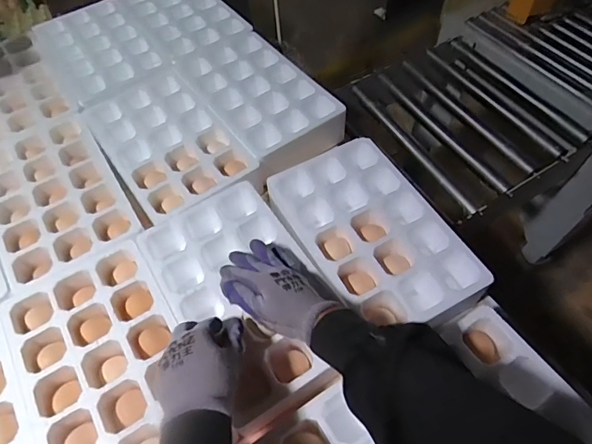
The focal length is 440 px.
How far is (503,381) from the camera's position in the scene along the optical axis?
1.612ft

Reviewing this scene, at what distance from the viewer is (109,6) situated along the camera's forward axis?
99.9cm

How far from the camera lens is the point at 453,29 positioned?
1.124 metres

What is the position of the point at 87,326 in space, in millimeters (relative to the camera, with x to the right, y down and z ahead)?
(-269, 134, 561)

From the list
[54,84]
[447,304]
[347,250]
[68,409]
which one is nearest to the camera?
[68,409]

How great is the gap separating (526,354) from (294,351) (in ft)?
0.887

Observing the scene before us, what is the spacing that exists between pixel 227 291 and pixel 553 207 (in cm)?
97.7

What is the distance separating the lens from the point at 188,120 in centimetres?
77.3

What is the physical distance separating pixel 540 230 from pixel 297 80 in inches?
32.51

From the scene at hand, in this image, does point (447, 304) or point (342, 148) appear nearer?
point (447, 304)

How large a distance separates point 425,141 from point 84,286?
70.4 centimetres

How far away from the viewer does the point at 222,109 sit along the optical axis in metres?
0.777

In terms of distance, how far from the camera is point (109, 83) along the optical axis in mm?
826

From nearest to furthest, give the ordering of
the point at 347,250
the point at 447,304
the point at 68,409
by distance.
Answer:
the point at 68,409 → the point at 447,304 → the point at 347,250

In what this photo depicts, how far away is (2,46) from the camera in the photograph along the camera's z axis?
900 mm

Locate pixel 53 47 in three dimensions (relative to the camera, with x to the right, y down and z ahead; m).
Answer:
(-0.500, -0.359, 0.898)

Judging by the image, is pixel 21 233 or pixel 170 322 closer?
pixel 170 322

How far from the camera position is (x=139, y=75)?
33.17 inches

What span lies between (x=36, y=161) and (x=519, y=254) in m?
1.274

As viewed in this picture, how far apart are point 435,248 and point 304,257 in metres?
0.198

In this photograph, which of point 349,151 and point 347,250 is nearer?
point 347,250

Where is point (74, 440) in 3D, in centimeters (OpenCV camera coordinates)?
(-25.0, 24.7, 49.3)

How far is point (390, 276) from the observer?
0.579 metres
